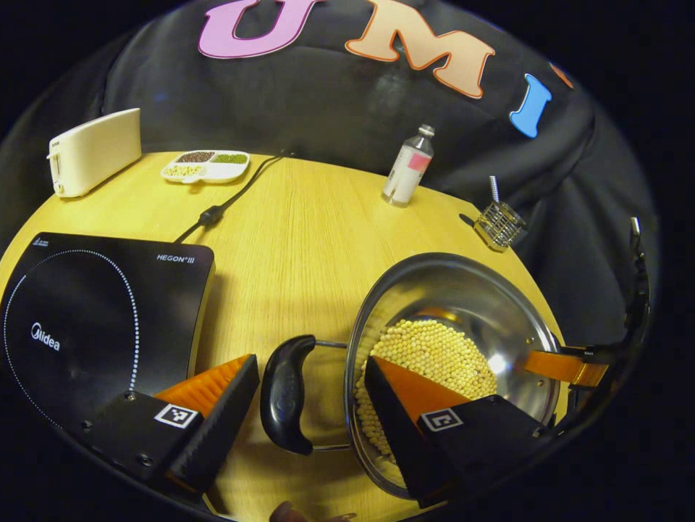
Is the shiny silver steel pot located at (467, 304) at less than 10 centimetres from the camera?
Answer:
No.
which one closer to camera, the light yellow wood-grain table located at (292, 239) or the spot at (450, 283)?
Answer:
The spot at (450, 283).
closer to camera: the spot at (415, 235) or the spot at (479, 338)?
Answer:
The spot at (479, 338).
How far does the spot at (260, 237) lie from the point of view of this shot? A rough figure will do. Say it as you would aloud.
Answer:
Twenty-seven centimetres.
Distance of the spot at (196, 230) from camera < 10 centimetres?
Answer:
No.
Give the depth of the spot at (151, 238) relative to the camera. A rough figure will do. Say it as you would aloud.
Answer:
Twenty-one centimetres.
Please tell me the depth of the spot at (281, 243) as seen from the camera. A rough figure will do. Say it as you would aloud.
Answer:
Twenty-seven centimetres.
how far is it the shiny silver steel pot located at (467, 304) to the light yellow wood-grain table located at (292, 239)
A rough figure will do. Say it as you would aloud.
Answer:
Twenty-three centimetres.
